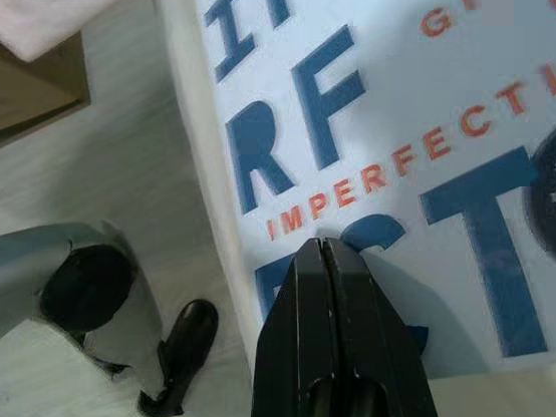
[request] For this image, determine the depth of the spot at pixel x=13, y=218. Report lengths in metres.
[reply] About 0.825 m
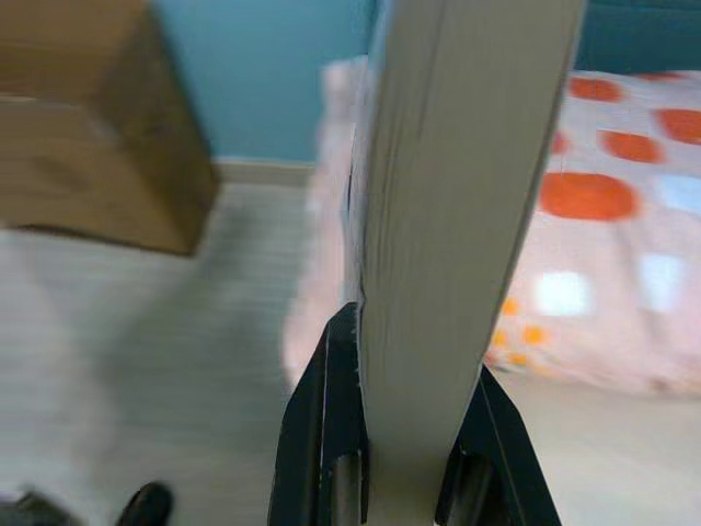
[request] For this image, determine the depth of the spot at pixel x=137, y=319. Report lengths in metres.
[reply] About 0.848 m
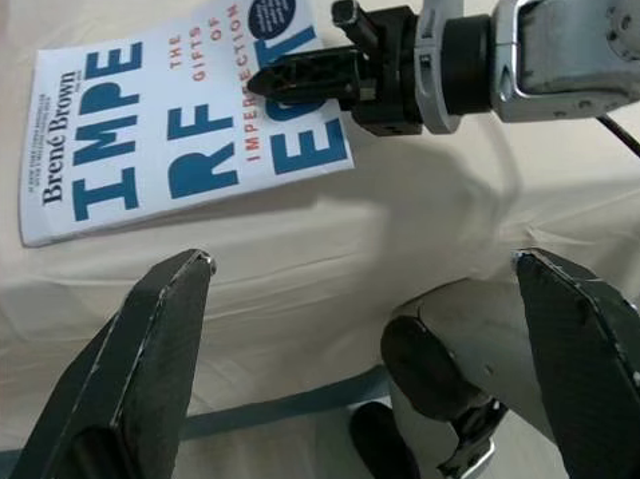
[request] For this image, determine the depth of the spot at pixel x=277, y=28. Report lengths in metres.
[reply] About 0.321 m
